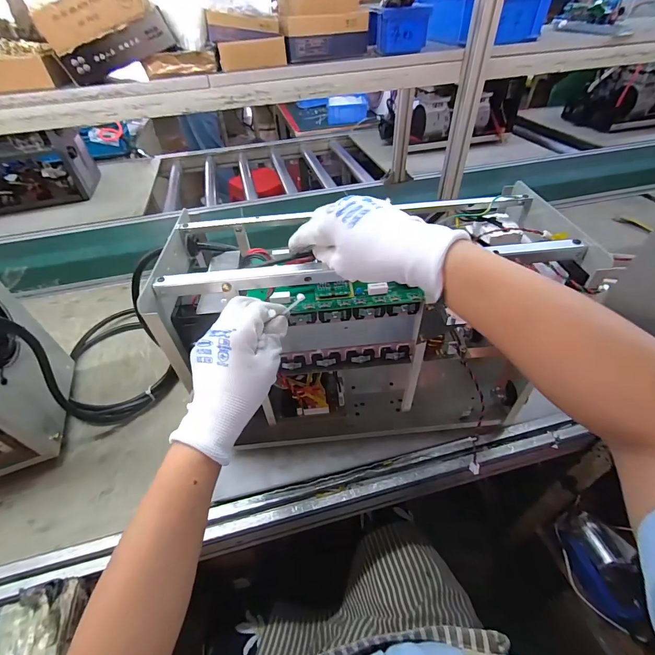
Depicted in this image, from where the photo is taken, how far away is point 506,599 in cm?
102.0

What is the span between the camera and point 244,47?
2.194 ft

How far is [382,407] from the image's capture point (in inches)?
22.15

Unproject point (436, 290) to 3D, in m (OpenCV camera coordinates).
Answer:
(0.082, -0.028, 0.253)

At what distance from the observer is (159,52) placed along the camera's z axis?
0.631 m

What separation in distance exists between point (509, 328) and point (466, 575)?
1234 mm

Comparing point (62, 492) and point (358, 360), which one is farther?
point (62, 492)

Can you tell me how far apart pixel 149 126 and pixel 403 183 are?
1.682 metres

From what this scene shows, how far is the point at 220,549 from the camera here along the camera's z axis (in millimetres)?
473

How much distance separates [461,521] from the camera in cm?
114.1

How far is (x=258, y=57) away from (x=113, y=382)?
2.323 feet

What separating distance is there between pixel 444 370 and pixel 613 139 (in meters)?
1.833

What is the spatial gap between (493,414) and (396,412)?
0.501 feet

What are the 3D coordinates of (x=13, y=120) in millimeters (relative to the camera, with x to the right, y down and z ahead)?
(-595, -393, 640)

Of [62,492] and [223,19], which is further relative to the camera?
[223,19]

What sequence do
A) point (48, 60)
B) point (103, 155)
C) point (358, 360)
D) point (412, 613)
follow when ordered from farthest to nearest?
point (103, 155)
point (48, 60)
point (412, 613)
point (358, 360)

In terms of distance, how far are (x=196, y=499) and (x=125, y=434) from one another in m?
0.367

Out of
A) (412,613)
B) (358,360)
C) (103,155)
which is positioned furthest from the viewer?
(103,155)

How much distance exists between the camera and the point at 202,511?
0.289 m

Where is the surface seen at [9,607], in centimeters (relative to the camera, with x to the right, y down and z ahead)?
(-36.7, 32.3, 38.9)

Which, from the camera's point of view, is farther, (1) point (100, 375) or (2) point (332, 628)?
(1) point (100, 375)

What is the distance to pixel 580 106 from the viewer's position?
1.639 meters

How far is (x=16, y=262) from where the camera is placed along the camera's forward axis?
38.30 inches
